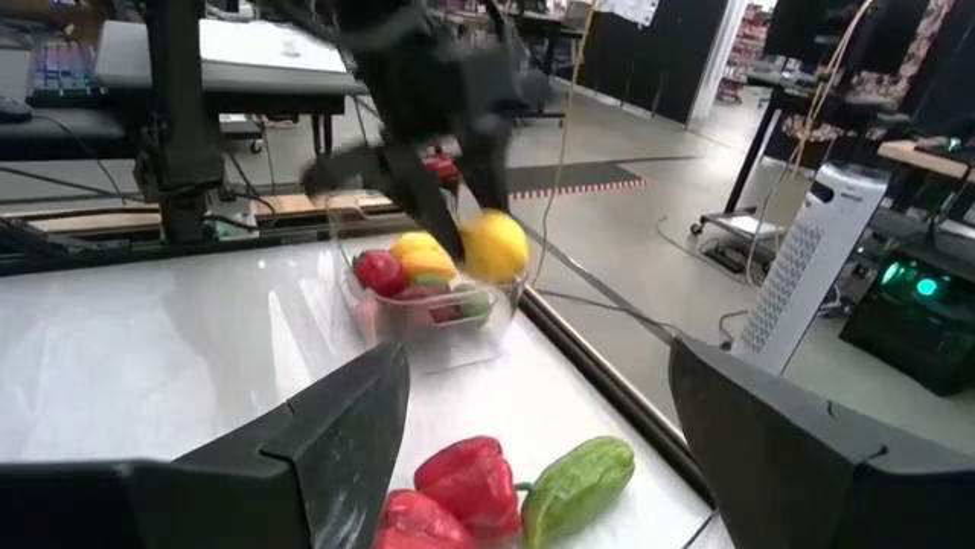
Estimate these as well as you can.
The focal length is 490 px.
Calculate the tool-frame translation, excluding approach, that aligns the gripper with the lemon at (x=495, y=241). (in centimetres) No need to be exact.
left 1 cm / down 4 cm
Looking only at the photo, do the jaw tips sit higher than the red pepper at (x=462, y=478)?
yes
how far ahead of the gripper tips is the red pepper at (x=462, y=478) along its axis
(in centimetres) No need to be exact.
20 cm
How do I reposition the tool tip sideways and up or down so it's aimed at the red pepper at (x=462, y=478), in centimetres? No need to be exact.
left 4 cm / down 21 cm
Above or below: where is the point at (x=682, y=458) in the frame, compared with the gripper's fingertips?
below
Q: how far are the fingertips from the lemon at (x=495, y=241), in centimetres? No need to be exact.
24 cm
